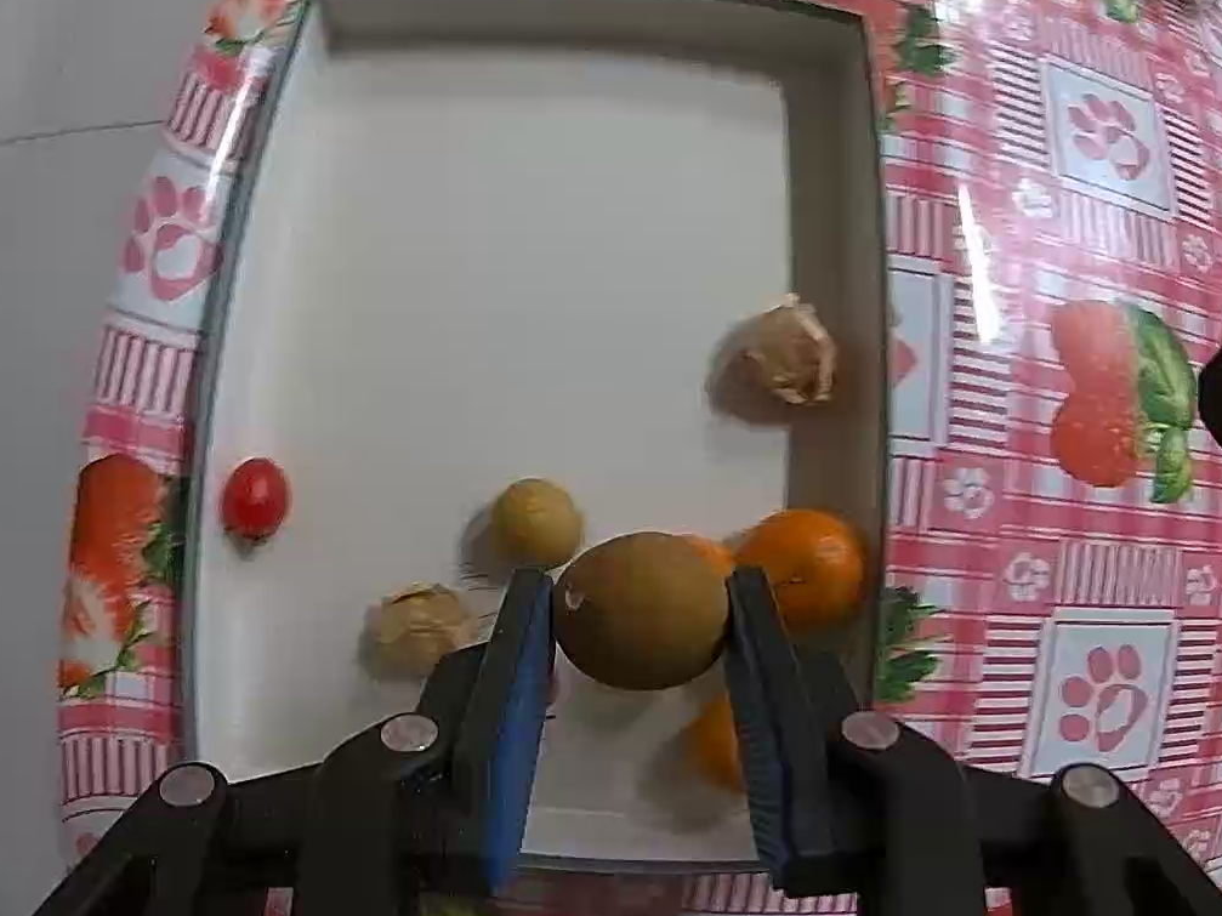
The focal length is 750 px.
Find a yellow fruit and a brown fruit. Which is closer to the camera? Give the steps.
Yellow fruit: pixel (534, 516), depth ≈ 21.1 cm
Brown fruit: pixel (642, 608), depth ≈ 10.7 cm
Comparison: 10.7 < 21.1
Closer to the camera: brown fruit
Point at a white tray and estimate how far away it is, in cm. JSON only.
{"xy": [515, 203], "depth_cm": 24.9}
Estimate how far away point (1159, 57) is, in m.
0.284
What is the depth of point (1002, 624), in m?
0.236
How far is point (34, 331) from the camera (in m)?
0.753
